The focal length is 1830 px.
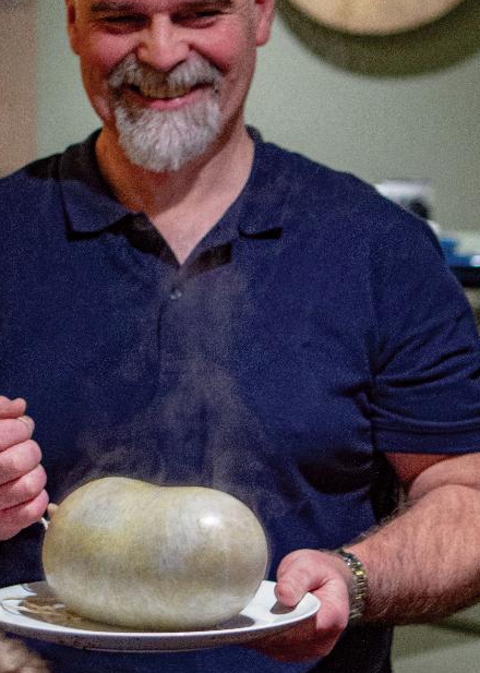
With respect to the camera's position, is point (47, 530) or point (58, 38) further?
point (58, 38)

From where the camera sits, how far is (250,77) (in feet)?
5.16

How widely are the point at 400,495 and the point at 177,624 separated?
1.36ft

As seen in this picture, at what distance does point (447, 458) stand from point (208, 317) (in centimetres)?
24

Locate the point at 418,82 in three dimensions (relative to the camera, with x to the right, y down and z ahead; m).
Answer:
(0.42, -0.60, 4.35)

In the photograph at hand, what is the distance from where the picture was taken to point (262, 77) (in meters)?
4.34

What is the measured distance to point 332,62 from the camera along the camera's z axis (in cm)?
435

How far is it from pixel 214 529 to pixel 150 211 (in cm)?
40

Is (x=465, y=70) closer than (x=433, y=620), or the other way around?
(x=433, y=620)

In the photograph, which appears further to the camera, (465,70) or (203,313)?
(465,70)

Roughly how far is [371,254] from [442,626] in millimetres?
1580

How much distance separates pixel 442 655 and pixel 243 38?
1.52 m

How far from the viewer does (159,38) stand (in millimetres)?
1506

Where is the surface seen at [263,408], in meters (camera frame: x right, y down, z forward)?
(0.02, 0.06, 1.52)

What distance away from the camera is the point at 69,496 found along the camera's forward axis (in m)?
1.38

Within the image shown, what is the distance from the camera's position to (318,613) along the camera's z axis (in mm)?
1305

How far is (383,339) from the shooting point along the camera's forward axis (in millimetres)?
1563

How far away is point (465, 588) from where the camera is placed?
155 cm

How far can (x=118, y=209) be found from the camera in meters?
1.59

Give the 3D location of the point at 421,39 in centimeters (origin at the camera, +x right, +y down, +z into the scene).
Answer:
(43, -70, 434)

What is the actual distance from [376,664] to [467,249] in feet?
9.12
